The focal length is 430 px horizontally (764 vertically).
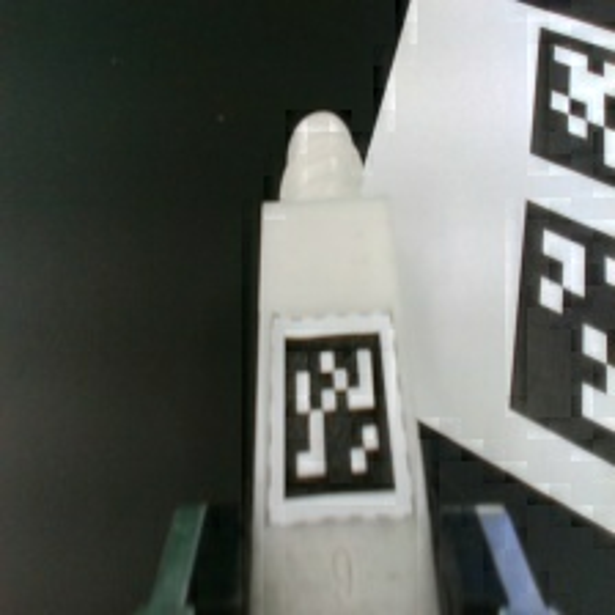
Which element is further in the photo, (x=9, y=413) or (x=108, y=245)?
(x=108, y=245)

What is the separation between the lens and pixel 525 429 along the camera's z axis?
0.111 meters

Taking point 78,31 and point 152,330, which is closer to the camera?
point 152,330

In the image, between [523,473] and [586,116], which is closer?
[523,473]

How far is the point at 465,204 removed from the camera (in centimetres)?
14.0

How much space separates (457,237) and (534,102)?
5.1 cm

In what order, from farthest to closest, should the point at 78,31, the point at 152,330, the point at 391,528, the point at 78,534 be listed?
the point at 78,31 > the point at 152,330 > the point at 78,534 > the point at 391,528

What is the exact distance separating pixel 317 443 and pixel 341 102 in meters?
0.106

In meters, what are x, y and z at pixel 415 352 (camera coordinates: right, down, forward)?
(0.029, 0.008, 0.120)

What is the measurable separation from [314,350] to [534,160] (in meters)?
0.107

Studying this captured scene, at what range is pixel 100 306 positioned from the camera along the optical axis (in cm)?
12.8

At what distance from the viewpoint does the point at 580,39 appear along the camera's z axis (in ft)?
0.562

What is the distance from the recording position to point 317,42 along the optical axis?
17.4 centimetres

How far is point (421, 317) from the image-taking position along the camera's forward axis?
0.124 metres

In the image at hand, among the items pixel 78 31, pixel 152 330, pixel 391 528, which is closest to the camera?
pixel 391 528

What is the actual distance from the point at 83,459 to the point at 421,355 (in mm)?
89

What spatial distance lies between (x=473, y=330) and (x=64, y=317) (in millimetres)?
117

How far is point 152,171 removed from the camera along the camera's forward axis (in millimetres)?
148

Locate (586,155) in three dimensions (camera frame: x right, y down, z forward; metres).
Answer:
(0.093, -0.028, 0.147)

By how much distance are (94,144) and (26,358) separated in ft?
0.170

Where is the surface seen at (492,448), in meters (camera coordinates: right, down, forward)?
(0.045, 0.021, 0.109)

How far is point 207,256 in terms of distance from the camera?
0.134 metres

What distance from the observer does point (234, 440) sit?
111mm
